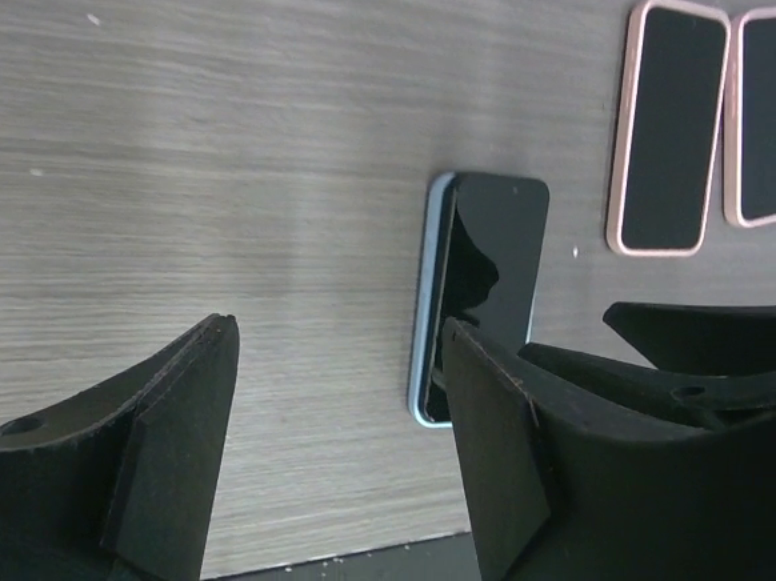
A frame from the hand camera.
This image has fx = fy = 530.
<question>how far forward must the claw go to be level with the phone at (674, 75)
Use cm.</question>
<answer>23.0 centimetres</answer>
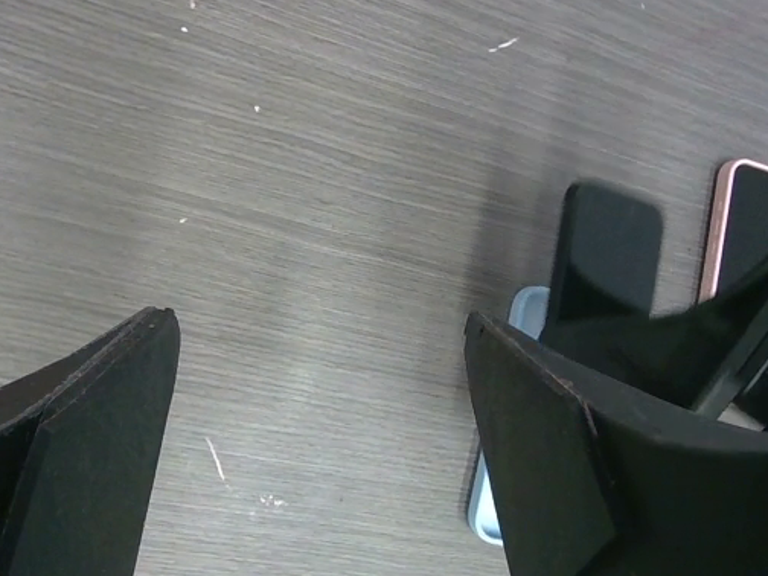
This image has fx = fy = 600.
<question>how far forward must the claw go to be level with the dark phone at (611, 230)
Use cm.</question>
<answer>12.1 centimetres</answer>
